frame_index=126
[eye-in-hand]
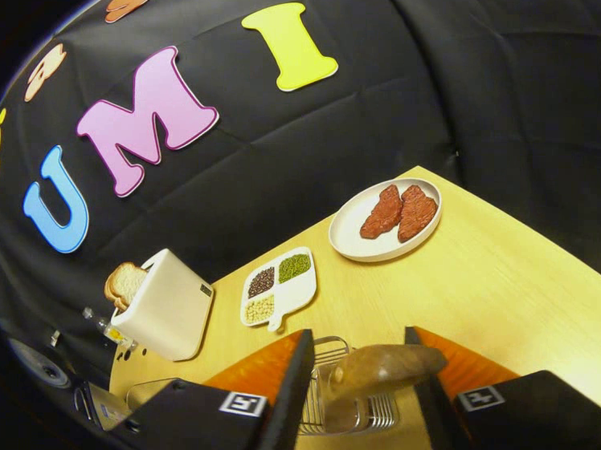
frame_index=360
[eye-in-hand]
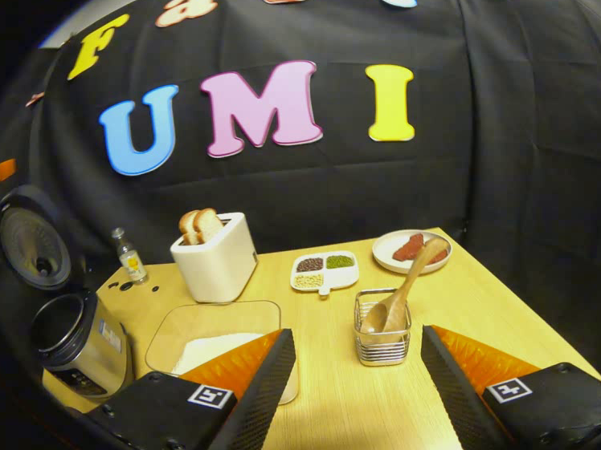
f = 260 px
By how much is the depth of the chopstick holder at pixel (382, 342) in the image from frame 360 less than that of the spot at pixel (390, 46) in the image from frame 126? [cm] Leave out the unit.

21.9

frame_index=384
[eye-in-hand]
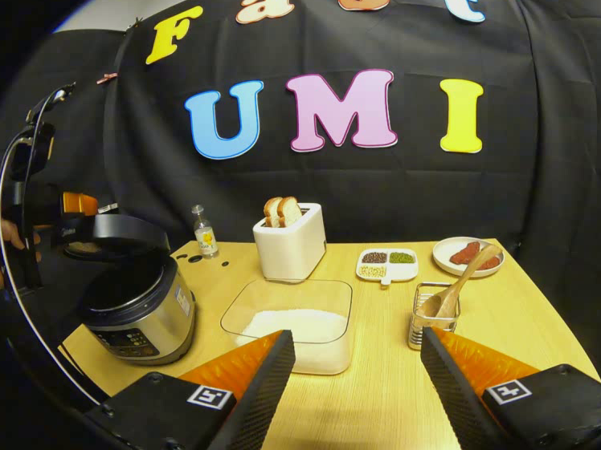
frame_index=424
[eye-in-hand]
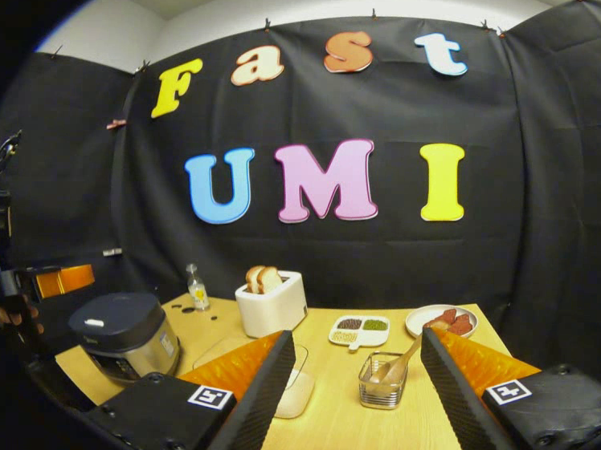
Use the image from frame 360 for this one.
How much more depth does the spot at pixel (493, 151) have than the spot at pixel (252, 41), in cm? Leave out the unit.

13.2

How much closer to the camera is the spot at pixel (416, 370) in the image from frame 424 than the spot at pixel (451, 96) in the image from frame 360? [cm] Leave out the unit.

28.1

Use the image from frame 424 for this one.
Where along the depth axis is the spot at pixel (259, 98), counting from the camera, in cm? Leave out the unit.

88.6

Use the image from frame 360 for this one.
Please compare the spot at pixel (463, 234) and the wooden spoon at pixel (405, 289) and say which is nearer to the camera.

wooden spoon at pixel (405, 289)

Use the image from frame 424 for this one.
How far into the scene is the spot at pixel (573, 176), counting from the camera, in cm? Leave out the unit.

48.5

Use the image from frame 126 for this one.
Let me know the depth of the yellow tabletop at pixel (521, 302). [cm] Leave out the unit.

18.3

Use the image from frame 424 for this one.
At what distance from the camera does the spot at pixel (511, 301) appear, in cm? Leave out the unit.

76.2

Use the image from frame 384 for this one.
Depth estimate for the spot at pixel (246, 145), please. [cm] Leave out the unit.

84.5

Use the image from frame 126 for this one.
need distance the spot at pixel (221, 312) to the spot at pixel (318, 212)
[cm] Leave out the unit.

37.7

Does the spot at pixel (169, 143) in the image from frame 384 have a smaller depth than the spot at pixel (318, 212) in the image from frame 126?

no

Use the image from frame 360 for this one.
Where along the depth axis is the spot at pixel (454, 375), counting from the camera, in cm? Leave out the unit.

7.4

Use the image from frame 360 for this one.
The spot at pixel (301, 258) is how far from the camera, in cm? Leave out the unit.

67.9

